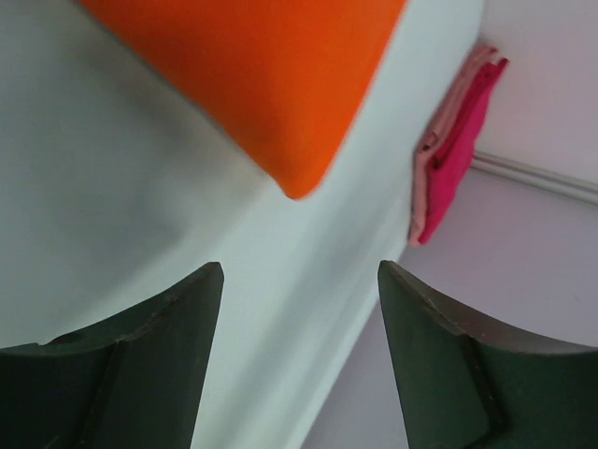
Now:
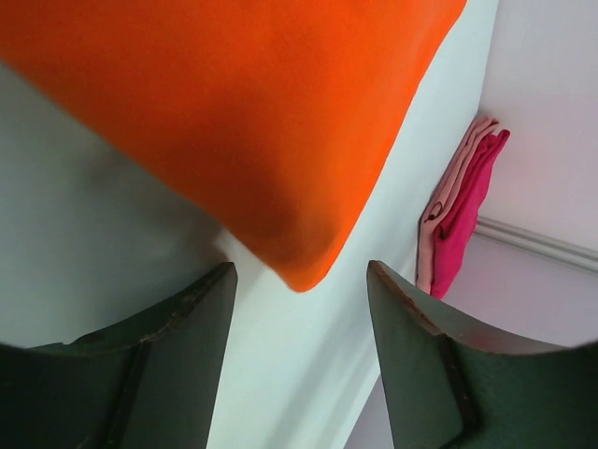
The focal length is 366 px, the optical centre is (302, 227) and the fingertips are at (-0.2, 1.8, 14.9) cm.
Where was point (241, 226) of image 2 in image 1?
[236, 127]
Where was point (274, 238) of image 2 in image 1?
[268, 143]
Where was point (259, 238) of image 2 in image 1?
[254, 142]
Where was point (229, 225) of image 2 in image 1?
[223, 124]
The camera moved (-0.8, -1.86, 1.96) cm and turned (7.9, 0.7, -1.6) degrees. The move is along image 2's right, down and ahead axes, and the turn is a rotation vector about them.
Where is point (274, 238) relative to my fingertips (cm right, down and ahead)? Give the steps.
Match in image 1: (268, 143)
Lens distortion: small
Without the rotation = (268, 143) rotated by (-7.9, -0.7, 1.6) degrees = (266, 194)
Disparity in y = 194 - 238 = -44 px
Pixels from centre = 194 - 227 = -33 px
Depth = (focal length × move down - pixels from centre × move ahead) / disparity = (366 × (-1.86) - (-33) × 1.96) / (-44) = (-680.76 - (-64.68)) / (-44) = -616.08 / (-44) = 14.0 cm
Right of the camera = (x - centre x) × depth / focal length = (274 - 302) × 14.0 / 366 = -1.1 cm
Down from the camera = (y - centre y) × depth / focal length = (238 - 227) × 14.0 / 366 = 0.4 cm
From the fingertips = (right, down, depth) - fingertips = (-1.1, 0.4, 14.0) - (-0.2, 1.8, 14.9) = (-0.9, -1.4, -0.9) cm
If I closed now, would that point be between the fingertips? maybe
